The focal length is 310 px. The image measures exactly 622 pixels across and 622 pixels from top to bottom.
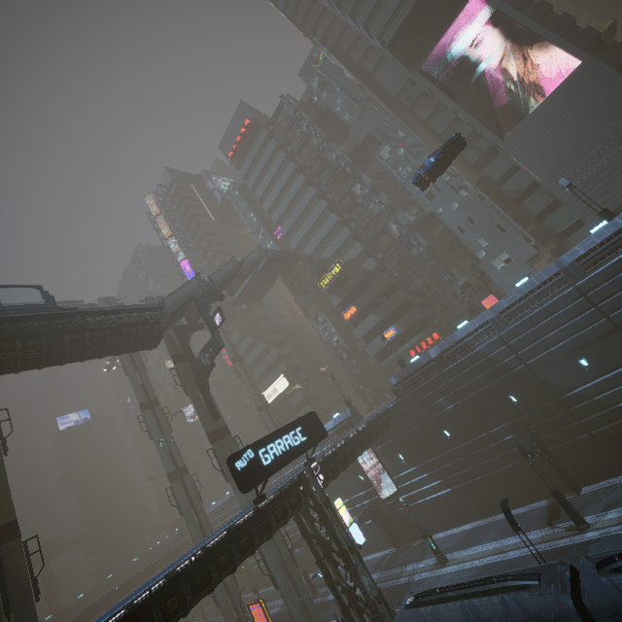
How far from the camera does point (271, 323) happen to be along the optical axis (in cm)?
6178

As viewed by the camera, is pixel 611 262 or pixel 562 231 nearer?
pixel 611 262

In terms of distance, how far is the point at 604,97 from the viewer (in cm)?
2836

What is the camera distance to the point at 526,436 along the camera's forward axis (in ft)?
76.7

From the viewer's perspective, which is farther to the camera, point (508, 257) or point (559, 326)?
point (508, 257)

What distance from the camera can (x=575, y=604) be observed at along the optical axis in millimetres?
9938

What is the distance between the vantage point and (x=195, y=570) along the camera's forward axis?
48.0ft

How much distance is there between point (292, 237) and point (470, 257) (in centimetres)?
2659

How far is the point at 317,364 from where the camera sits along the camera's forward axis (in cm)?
6244

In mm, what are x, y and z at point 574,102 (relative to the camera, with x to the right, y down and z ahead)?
(25095, -19827, 29578)

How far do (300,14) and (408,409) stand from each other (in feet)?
207

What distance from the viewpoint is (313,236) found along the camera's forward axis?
158ft

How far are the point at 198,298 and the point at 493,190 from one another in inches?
1473

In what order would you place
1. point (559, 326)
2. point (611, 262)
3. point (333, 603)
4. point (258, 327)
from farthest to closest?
point (258, 327)
point (333, 603)
point (559, 326)
point (611, 262)

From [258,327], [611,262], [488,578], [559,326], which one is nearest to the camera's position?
[488,578]

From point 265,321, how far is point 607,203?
166 ft

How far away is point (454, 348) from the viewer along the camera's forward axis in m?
27.9

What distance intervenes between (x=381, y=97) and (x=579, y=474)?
159ft

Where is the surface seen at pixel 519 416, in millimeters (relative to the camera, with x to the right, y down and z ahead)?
(16821, 8508, 25094)

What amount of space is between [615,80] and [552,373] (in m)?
27.3

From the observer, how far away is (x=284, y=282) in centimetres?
5625

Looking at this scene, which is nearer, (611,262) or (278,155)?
(611,262)

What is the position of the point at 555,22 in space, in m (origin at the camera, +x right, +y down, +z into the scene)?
(25.30, -29.82, 32.19)
